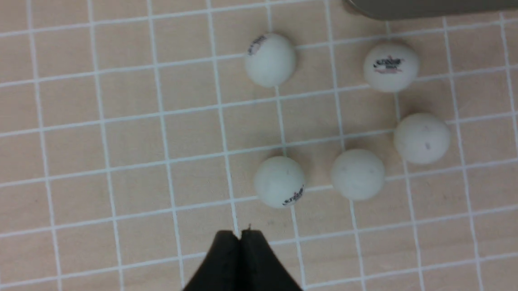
How much jaw opening does the table tennis ball located at [271, 57] require, in cm? Roughly is fine. Answer in a sentence.
Answer:
Edge to edge, the table tennis ball located at [271, 57] spans 4cm.
